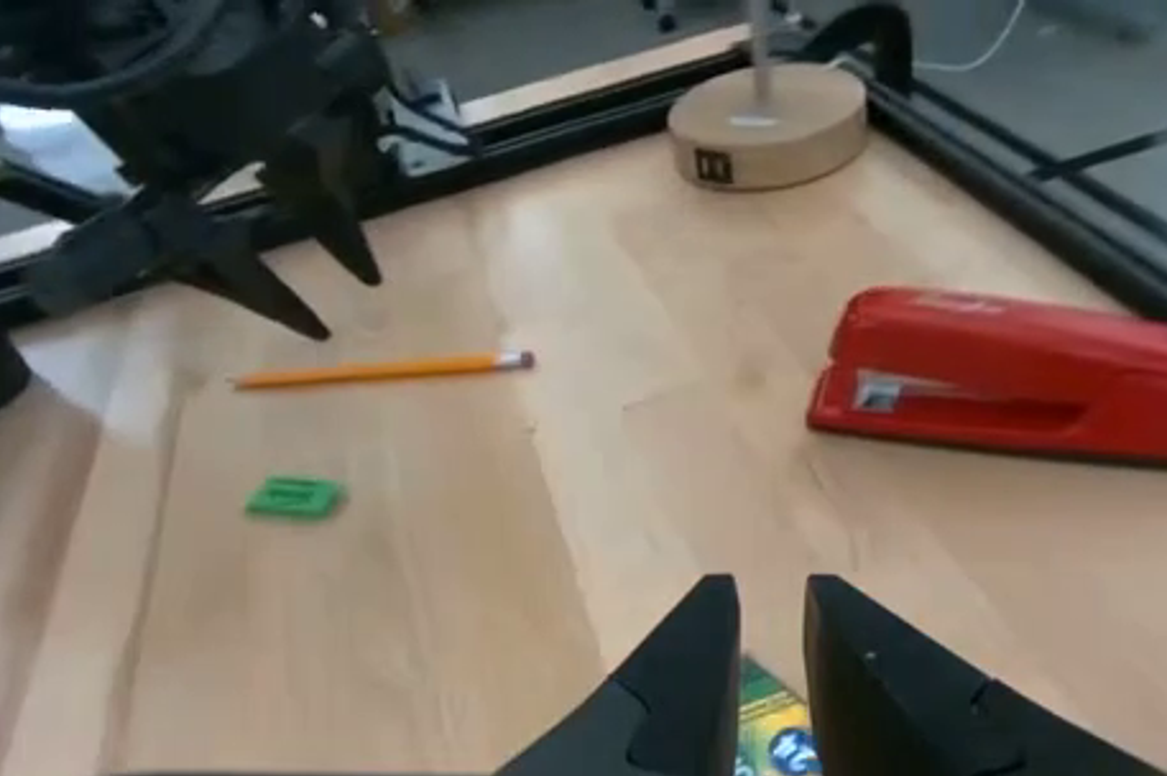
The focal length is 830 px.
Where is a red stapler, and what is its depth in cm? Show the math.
Position in the image: (981, 371)
Edge pixels: (1035, 452), (1052, 307)
Size in pixels = sqrt((1052 - 1035)**2 + (452 - 307)**2) = 146 px
Actual size ~ 5.9 cm
Distance = focal length * actual size / size in pixels = 830 * 5.9 / 146 = 33.5 cm
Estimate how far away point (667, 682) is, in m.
0.073
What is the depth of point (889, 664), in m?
0.077
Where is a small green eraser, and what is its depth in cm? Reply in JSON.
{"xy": [294, 496], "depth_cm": 40.7}
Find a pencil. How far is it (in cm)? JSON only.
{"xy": [511, 358], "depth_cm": 45.9}
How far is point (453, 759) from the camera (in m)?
0.297
